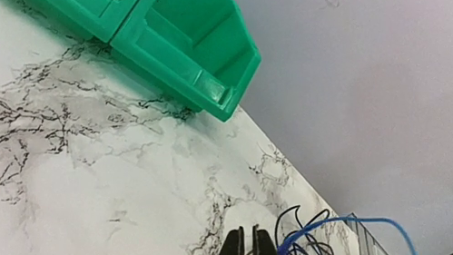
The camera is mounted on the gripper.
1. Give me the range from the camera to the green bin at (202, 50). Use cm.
35.5
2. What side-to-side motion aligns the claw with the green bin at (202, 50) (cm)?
left 5.3
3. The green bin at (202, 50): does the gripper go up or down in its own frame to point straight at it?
down
